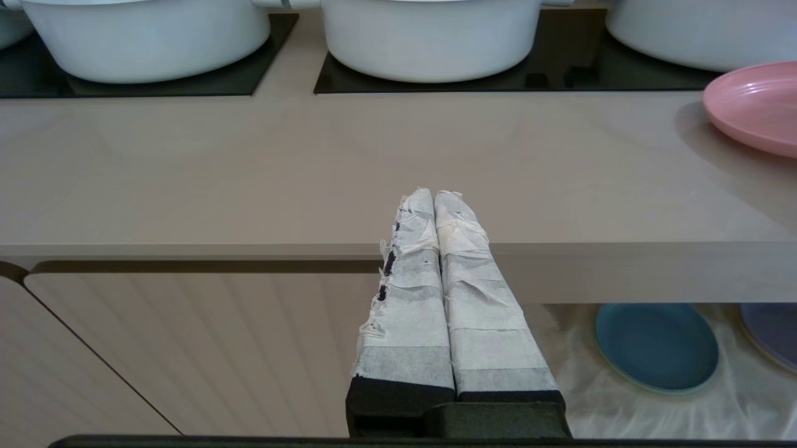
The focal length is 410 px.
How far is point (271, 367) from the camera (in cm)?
45.5
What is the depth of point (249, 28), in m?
0.580
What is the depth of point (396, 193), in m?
0.372
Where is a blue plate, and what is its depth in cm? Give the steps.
Position in the image: (656, 346)
Opposite edges: (599, 348), (718, 348)
Span in pixels = 718 - 599 = 119 px
Physical span ≈ 19.2 cm
Depth = focal length × physical span / span in pixels = 410 × 19.2 / 119 = 66.2 cm
